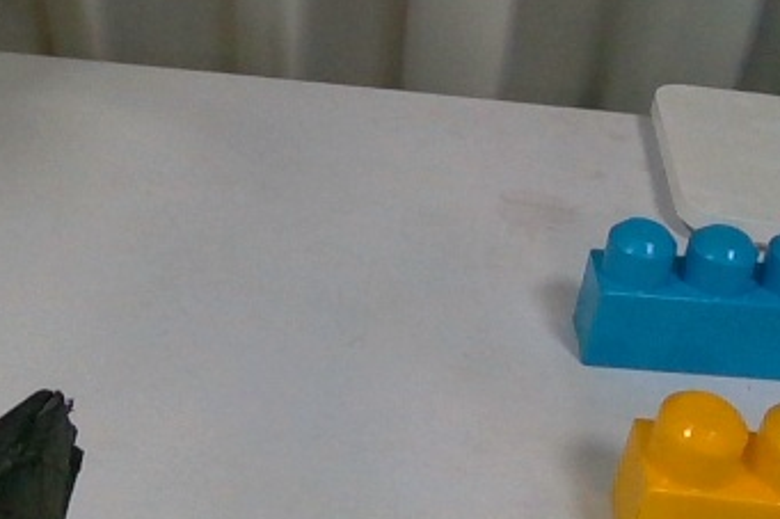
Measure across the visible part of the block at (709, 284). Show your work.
Real span ≈ 6.2 cm
Endpoints: (702, 374), (715, 224)
Span in the image = sqrt((715 - 702)^2 + (374 - 224)^2) = 151 px
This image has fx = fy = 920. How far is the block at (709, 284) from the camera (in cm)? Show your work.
Distance = focal length * real span / span in the image = 920 * 6.2 / 151 = 37.8 cm
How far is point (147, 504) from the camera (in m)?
0.308
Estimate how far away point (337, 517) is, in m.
0.306
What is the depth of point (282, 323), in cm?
39.3
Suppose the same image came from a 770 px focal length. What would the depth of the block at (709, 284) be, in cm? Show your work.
Distance = focal length * real span / span in the image = 770 * 6.2 / 151 = 31.6 cm
